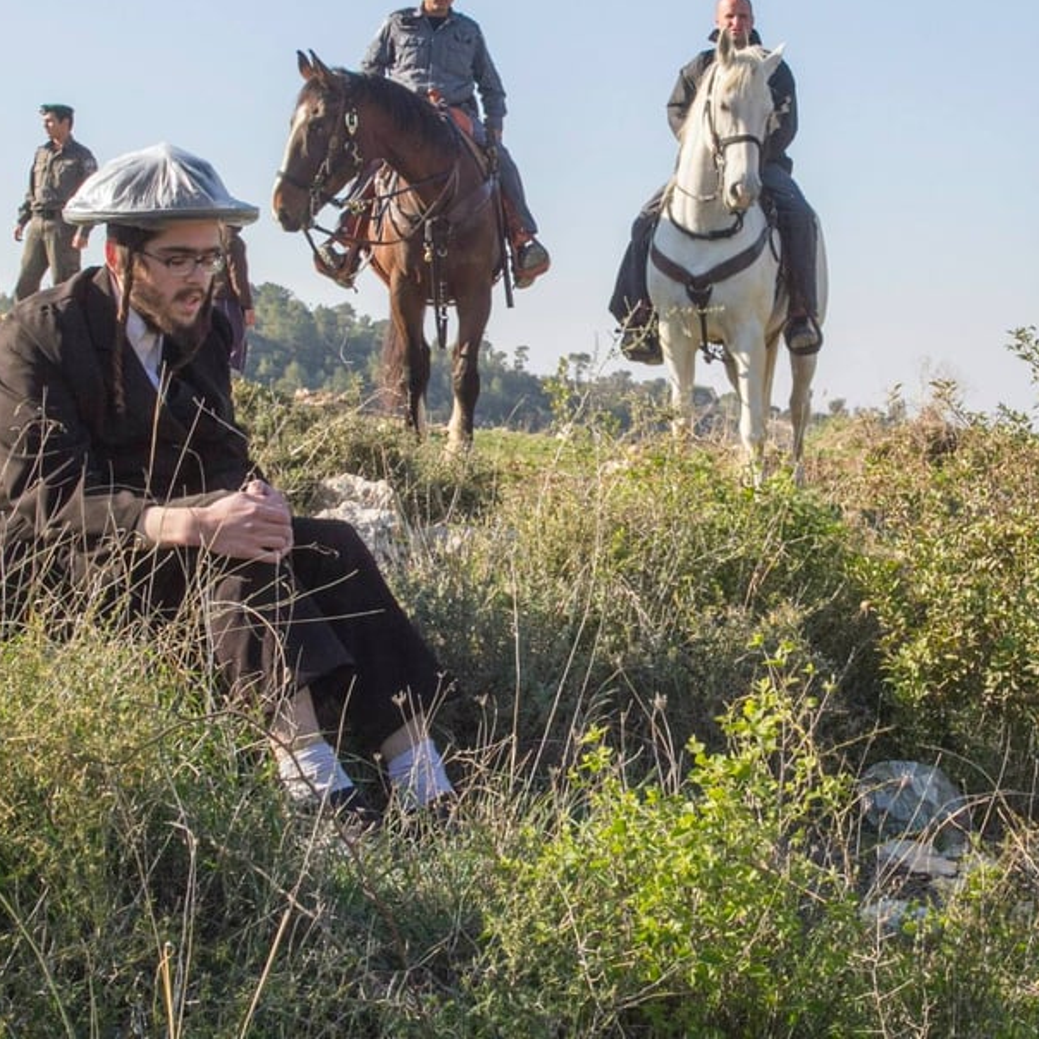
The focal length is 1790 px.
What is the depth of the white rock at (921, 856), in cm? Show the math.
Edge pixels: (873, 851), (959, 867)
Physical size ≈ 24.2 cm
Apparent size = √((959 − 873)² + (867 − 851)²) = 87 px
Distance from the camera = focal length × physical size ÷ apparent size = 1790 × 24.2 ÷ 87 = 497.9 cm
